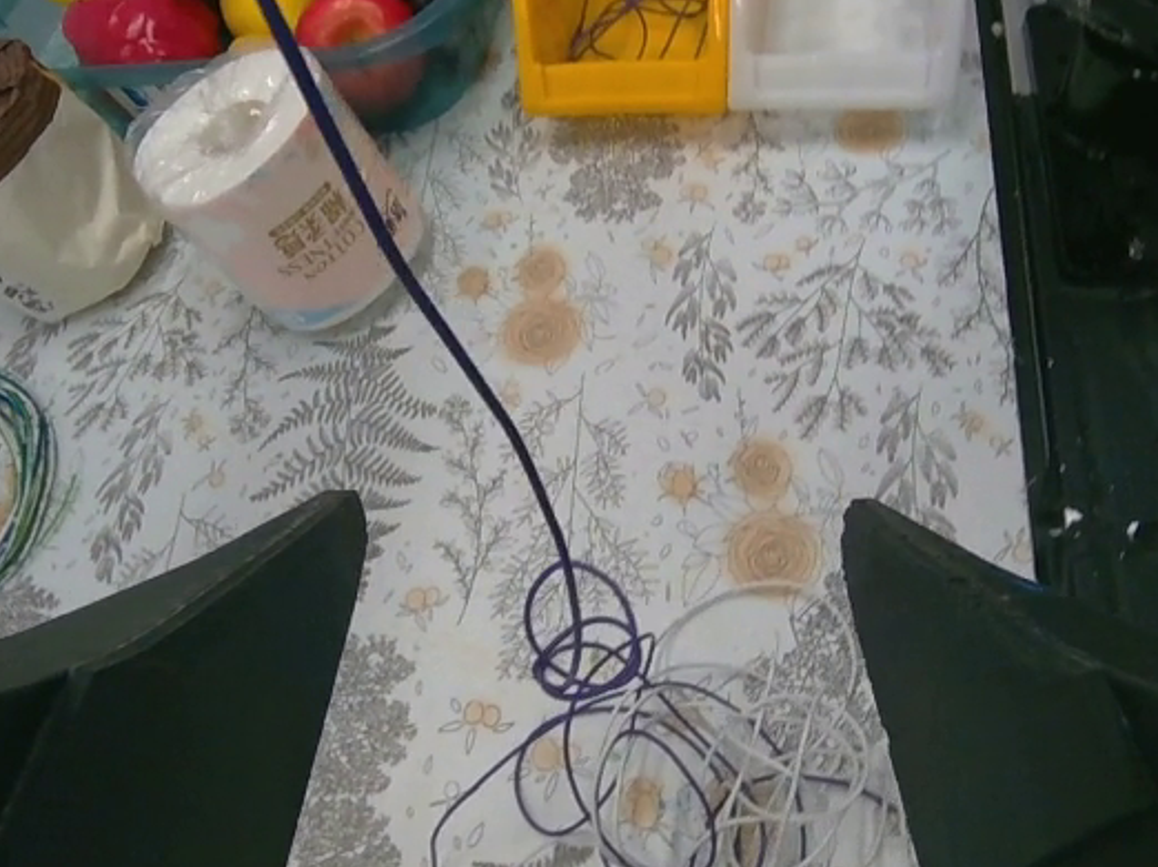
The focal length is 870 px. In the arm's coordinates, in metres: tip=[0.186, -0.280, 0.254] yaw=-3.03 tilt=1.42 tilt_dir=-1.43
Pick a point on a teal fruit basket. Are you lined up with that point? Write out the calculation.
Teal fruit basket: at (451, 34)
Where the gripper would land if lowered vertically: (713, 755)
Offset right in the image ≈ -0.122 m
Offset up in the image ≈ 0.376 m
Image right, in the arm's axes = (cos(yaw), sin(yaw)) = (cos(-3.03), sin(-3.03)) = (-0.994, -0.111)
Image up, in the arm's axes = (-sin(yaw), cos(yaw)) = (0.111, -0.994)
Move = offset right × image right + offset up × image up = -0.122 × (-0.994, -0.111) + 0.376 × (0.111, -0.994) = (0.163, -0.360) m
Goal = tip + move = (0.186, -0.280) + (0.163, -0.360) = (0.349, -0.640) m
Length of the move = √(0.163² + (-0.360)²) = 0.395 m
Lined up (within 0.02 m)? 0.395 ≥ 0.02, so no
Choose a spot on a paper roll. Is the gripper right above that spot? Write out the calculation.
Paper roll: at (234, 158)
Where the gripper would land if lowered vertically: (713, 755)
Offset right in the image ≈ -0.203 m
Offset up in the image ≈ 0.250 m
Image right, in the arm's axes = (cos(yaw), sin(yaw)) = (cos(-3.03), sin(-3.03)) = (-0.994, -0.111)
Image up, in the arm's axes = (-sin(yaw), cos(yaw)) = (0.111, -0.994)
Move = offset right × image right + offset up × image up = -0.203 × (-0.994, -0.111) + 0.250 × (0.111, -0.994) = (0.230, -0.226) m
Goal = tip + move = (0.186, -0.280) + (0.230, -0.226) = (0.416, -0.506) m
Length of the move = √(0.230² + (-0.226)²) = 0.322 m
Lined up (within 0.02 m)? 0.322 ≥ 0.02, so no
